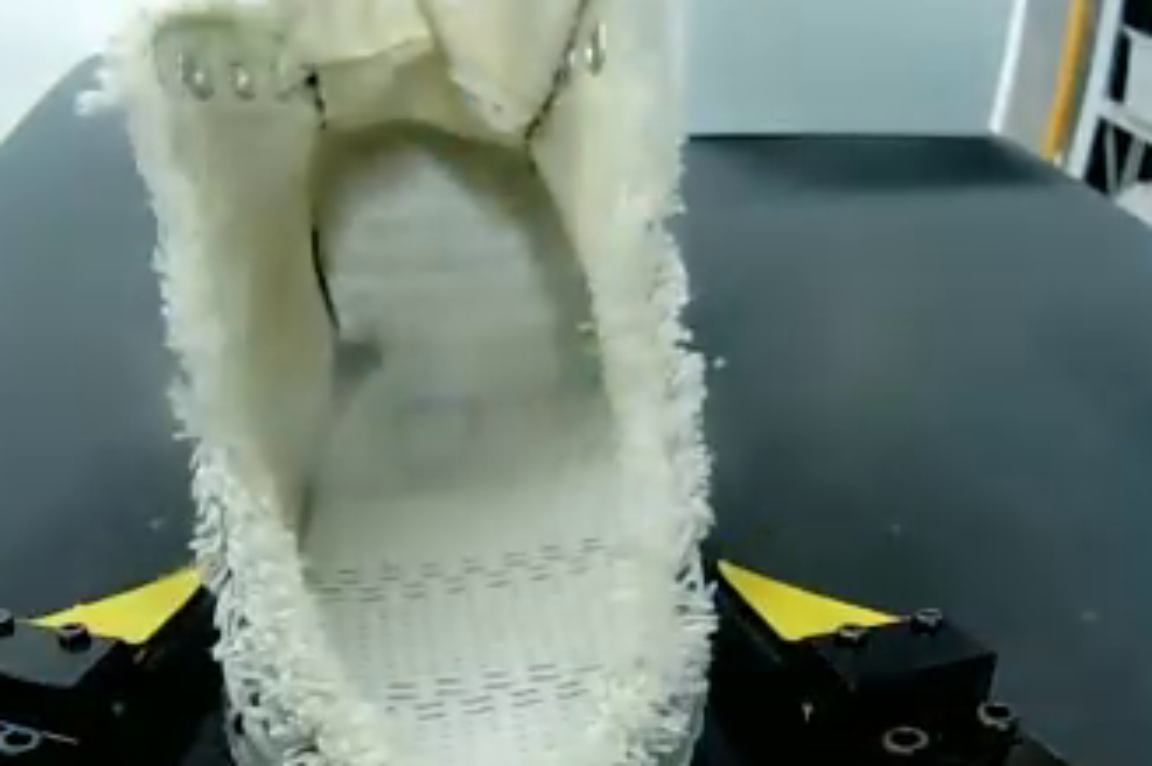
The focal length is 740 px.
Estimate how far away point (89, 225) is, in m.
0.268
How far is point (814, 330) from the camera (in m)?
0.214
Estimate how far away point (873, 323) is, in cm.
21.9
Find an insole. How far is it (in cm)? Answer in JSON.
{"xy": [460, 522], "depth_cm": 12.4}
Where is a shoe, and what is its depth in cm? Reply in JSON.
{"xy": [407, 155], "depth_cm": 17.3}
